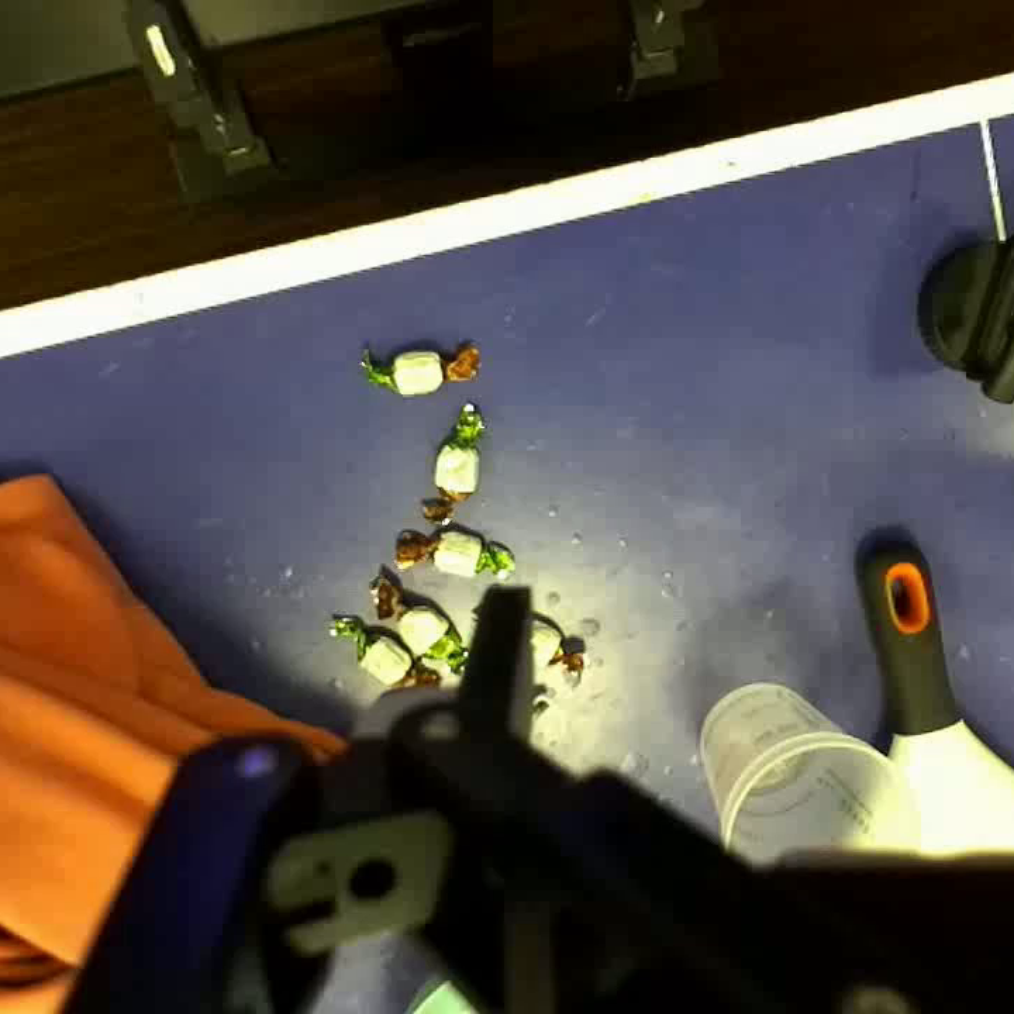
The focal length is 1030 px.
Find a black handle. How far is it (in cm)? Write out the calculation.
Pixel: (913, 662)
Endpoints: (881, 533), (926, 732)
Size in pixels = √((926 - 881)² + (732 - 533)²) = 204 px
Actual size ≈ 11.1 cm
Distance = focal length · actual size / size in pixels = 1030 · 11.1 / 204 = 56.0 cm
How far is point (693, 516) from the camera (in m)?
0.546
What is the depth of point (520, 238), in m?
0.505
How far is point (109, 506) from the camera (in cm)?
49.4
